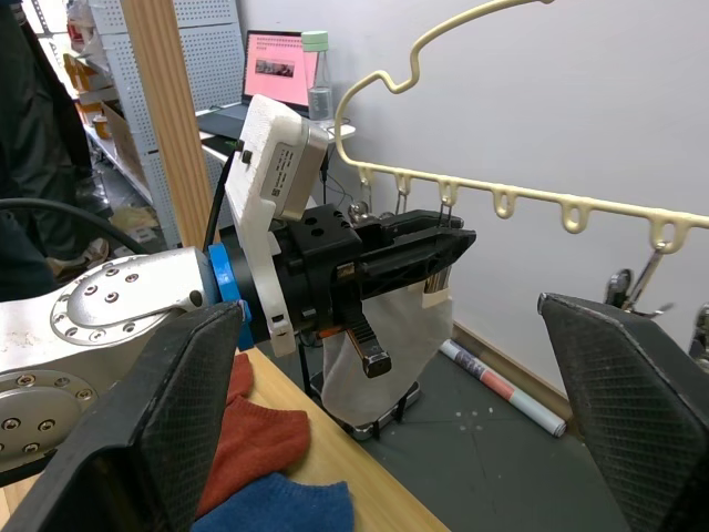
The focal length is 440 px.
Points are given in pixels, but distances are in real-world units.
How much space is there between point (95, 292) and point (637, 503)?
0.631 ft

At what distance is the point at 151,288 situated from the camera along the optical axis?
0.18 m

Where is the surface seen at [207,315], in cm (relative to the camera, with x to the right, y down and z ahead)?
(-3.1, 0.9, 8.9)

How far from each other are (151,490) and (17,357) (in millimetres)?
130

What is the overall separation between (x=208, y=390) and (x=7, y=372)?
0.385 feet

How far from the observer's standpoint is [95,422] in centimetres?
6.1

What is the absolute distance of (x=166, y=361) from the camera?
70 mm

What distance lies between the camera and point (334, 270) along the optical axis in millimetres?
190

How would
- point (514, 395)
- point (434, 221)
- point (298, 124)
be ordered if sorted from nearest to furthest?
1. point (298, 124)
2. point (434, 221)
3. point (514, 395)

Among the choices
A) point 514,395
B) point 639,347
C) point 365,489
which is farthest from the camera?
point 514,395

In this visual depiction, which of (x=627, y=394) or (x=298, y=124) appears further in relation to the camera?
(x=298, y=124)

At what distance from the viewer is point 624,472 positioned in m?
0.07

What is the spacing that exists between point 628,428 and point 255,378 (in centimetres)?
38.1

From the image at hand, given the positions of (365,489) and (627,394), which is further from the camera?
(365,489)

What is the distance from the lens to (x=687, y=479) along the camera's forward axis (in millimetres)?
61

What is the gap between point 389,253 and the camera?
203 mm

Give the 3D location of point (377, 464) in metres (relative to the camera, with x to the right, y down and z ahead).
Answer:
(0.017, 0.156, 0.346)

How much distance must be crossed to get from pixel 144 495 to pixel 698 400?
0.267ft

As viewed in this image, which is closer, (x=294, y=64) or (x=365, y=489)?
(x=365, y=489)

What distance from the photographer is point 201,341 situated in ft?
0.26

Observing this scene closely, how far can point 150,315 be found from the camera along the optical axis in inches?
6.74

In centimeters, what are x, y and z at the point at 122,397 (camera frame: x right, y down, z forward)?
(-3.5, 1.9, 6.5)
